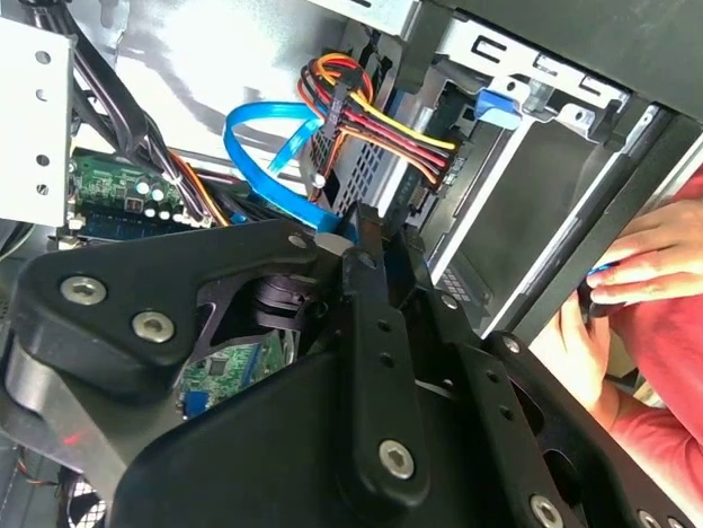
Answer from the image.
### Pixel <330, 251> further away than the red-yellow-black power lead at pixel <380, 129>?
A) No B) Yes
A)

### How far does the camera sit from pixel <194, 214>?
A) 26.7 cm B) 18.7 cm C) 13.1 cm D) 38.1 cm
A)

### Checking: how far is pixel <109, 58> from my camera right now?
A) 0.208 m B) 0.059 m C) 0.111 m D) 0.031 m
A)

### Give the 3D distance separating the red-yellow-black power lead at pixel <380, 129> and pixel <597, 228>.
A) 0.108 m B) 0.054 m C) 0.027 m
A)

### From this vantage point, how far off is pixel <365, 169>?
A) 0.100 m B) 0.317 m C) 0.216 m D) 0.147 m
C)

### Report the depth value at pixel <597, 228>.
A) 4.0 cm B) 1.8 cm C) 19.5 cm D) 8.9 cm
C)

